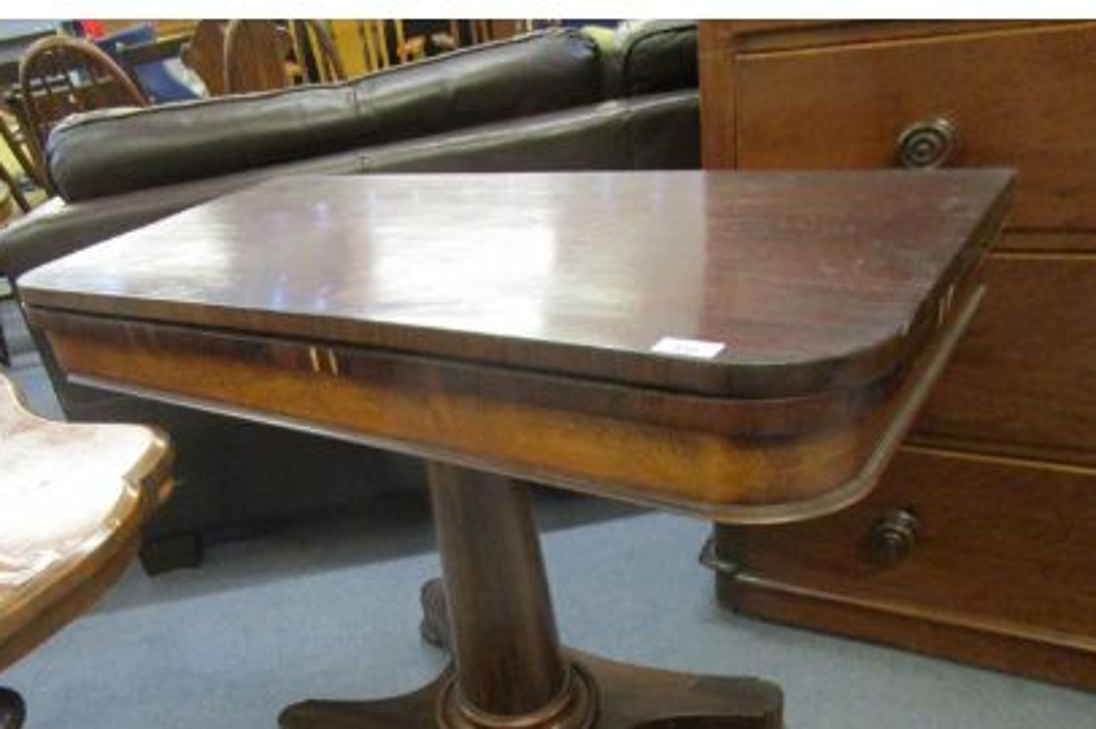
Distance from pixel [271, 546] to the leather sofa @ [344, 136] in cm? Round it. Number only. 75
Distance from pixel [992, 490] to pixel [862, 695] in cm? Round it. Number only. 33
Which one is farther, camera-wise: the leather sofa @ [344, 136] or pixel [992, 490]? leather sofa @ [344, 136]
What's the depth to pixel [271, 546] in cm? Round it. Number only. 233
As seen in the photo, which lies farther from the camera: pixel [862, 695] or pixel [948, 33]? pixel [862, 695]
